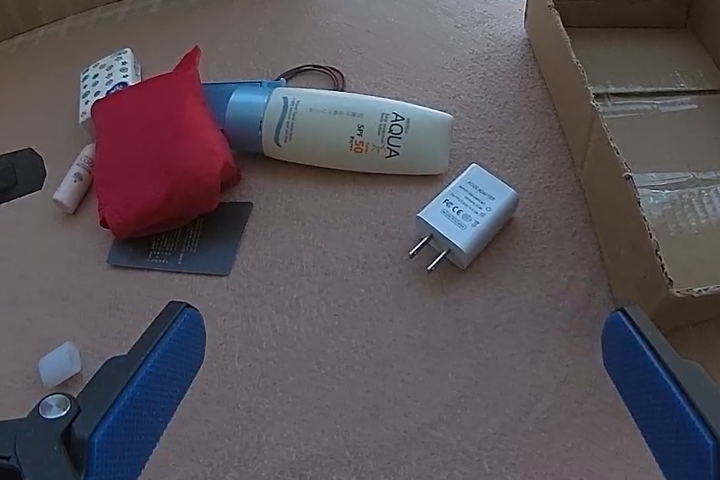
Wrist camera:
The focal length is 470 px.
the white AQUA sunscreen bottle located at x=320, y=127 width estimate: 5 centimetres
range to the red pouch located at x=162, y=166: 26 centimetres
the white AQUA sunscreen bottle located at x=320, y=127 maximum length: 14 centimetres
